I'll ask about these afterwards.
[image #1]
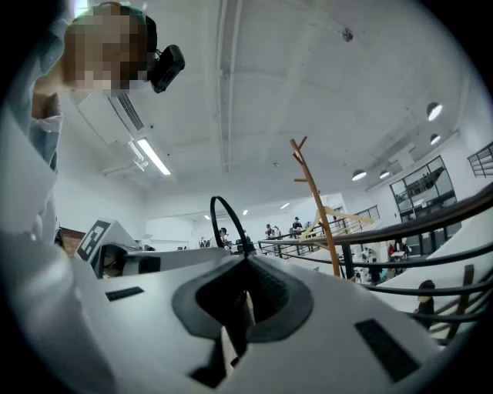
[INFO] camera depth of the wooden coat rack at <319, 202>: 54 centimeters.
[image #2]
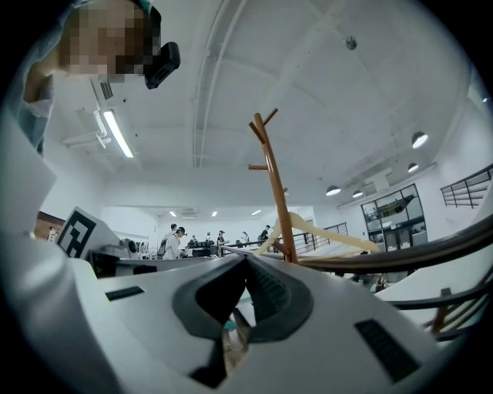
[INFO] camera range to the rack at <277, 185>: 34 centimeters.
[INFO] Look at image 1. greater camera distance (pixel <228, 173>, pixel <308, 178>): Pixel <228, 173>.
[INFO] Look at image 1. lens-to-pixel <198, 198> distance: 352 centimeters.
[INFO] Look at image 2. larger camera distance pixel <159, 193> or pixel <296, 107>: Pixel <159, 193>.
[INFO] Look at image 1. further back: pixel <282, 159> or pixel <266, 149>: Pixel <282, 159>.
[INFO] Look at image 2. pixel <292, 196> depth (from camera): 421 centimeters.
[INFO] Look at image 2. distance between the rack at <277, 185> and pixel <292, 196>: 419 centimeters.
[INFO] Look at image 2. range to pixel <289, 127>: 240 centimeters.
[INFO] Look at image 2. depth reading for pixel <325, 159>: 336 centimeters.
